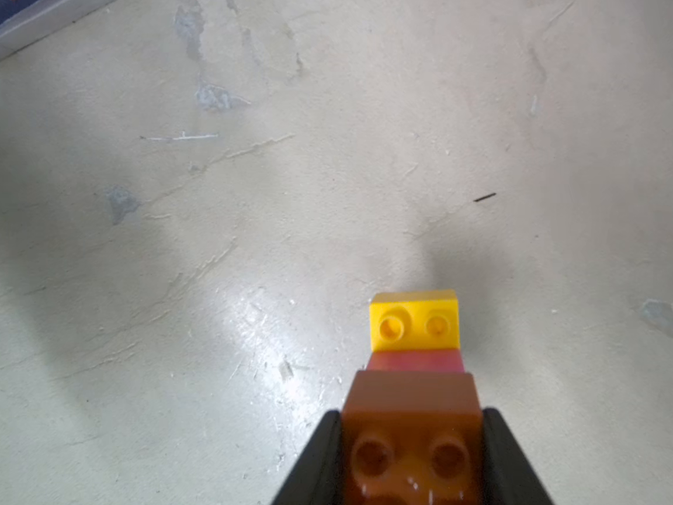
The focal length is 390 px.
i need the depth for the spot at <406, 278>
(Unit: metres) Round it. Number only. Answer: 0.20
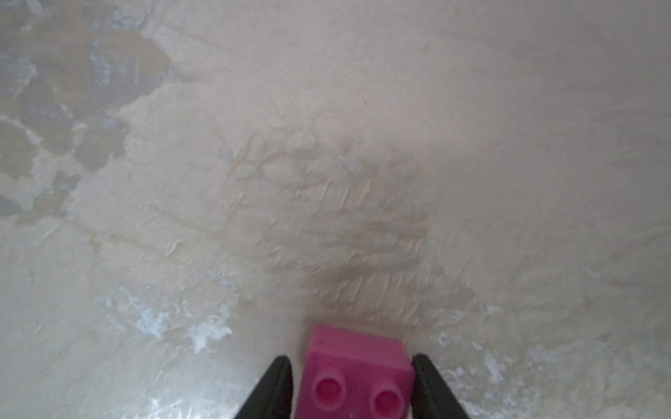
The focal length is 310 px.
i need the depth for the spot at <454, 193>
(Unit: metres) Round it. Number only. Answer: 0.11
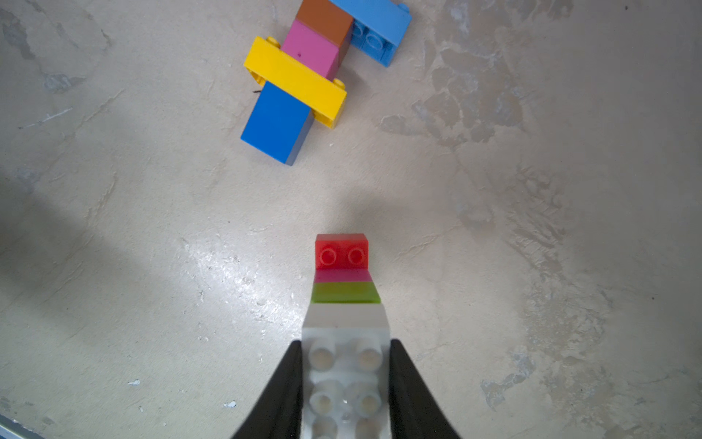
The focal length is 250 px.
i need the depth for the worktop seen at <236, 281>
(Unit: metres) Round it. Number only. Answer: 0.20
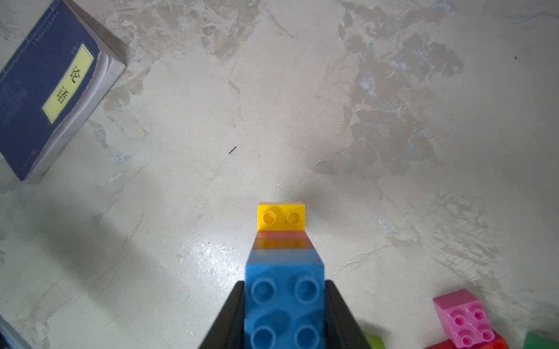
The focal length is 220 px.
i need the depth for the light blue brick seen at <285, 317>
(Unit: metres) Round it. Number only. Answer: 0.08
